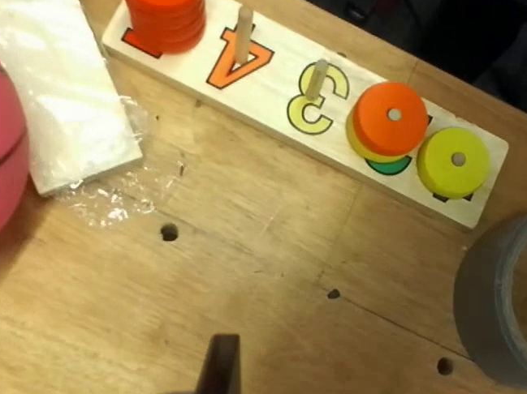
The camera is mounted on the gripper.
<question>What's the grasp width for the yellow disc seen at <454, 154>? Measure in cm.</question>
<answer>approximately 3.8cm</answer>
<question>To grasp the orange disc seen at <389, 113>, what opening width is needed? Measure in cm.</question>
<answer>approximately 3.7cm</answer>
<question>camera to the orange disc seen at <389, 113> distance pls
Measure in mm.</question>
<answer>approximately 291mm</answer>
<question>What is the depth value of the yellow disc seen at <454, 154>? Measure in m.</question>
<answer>approximately 0.304m</answer>
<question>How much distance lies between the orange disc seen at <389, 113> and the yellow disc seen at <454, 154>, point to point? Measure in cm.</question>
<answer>approximately 4.1cm</answer>
